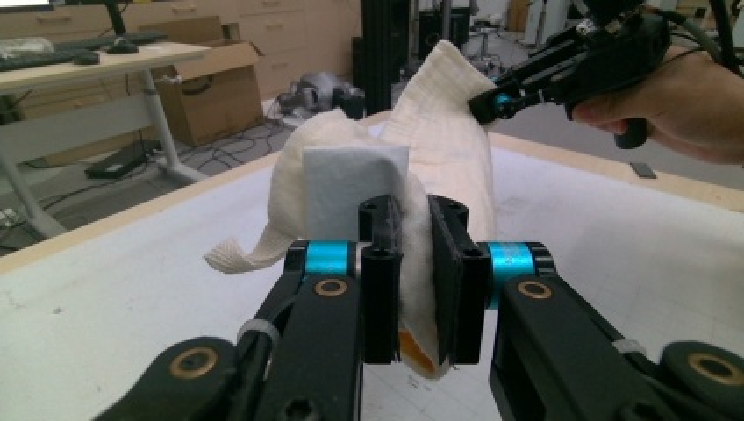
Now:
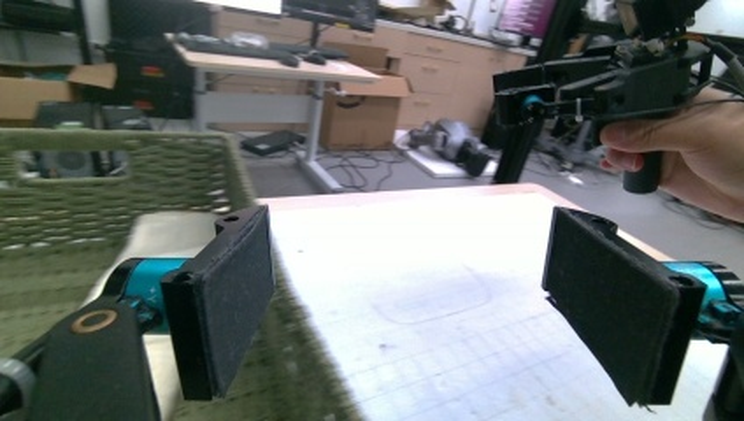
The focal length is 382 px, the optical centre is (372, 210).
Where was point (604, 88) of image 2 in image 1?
moved
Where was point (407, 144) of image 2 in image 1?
[280, 112]
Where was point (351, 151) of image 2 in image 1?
[222, 139]
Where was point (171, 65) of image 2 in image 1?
out of view
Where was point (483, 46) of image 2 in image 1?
out of view
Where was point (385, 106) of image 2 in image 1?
[239, 79]
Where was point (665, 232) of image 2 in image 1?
[538, 116]
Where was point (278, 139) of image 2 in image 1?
[130, 154]
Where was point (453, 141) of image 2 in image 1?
[323, 93]
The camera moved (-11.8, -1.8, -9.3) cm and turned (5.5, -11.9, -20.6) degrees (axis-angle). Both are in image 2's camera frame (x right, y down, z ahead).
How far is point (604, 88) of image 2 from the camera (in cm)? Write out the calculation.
In image 1: it moved, so can't triangulate
Estimated depth ~ 23.8 cm
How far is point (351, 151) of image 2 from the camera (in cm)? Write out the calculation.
In image 1: (222, 139)
Lens distortion: small
Without the rotation = (222, 139) rotated by (-5.5, 11.9, 20.6) degrees = (333, 147)
Shift in x = 333 - 351 = -18 px
Pixels from centre = 333 - 372 = -39 px
Depth = (focal length * move right - pixels from centre * move ahead) / shift = (382 * (-11.8) - (-39) * (-9.3)) / (-18) = (-4507.6 - 362.7) / (-18) = -4870.3 / (-18) = 270.6 cm
